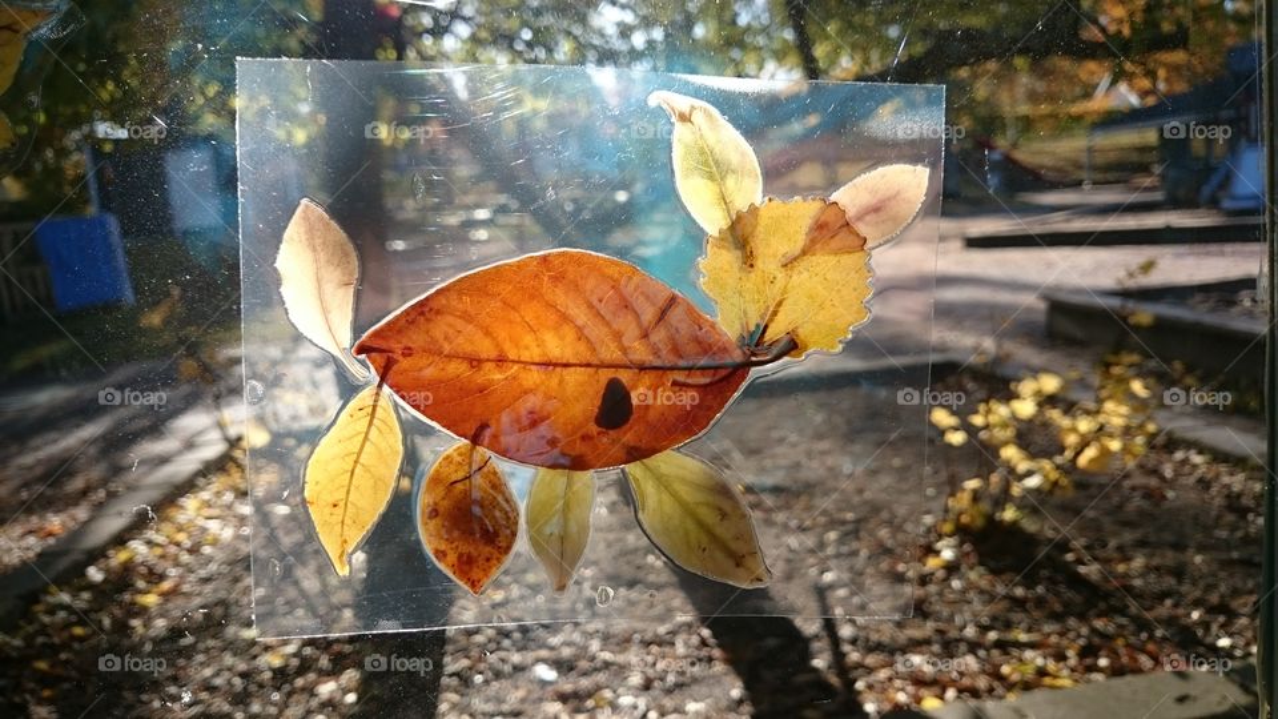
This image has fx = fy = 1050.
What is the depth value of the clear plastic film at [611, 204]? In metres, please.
0.261 m
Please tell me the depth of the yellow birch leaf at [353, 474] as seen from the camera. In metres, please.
0.265 m
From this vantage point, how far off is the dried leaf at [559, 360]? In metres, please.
0.261 m
